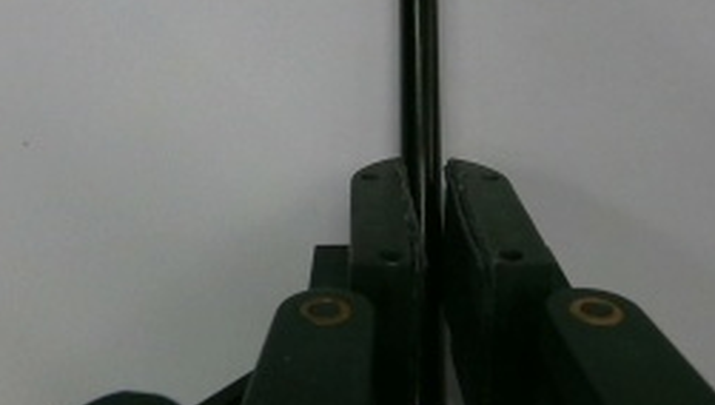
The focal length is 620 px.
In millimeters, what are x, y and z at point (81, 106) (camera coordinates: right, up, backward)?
(-53, 18, -119)

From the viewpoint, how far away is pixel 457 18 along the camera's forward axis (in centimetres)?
12.0

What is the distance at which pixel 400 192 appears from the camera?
0.086 metres

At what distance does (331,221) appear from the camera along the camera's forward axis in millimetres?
113

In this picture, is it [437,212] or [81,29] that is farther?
[81,29]

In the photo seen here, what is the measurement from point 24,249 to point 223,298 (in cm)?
3.8

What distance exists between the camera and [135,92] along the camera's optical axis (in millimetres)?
119

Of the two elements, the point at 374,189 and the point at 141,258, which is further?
the point at 141,258

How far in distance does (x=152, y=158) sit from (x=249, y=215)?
0.022m

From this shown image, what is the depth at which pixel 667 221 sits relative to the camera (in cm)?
11.1

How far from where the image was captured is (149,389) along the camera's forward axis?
0.109 m

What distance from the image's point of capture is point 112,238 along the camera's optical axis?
0.374 feet

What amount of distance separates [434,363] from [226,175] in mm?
52

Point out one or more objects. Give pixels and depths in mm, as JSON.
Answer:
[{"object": "thin black brush", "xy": [420, 15], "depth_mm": 115}]

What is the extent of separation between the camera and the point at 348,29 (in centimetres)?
12.0

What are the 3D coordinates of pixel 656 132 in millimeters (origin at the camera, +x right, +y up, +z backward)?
(56, 13, -114)

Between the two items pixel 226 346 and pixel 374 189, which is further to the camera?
pixel 226 346
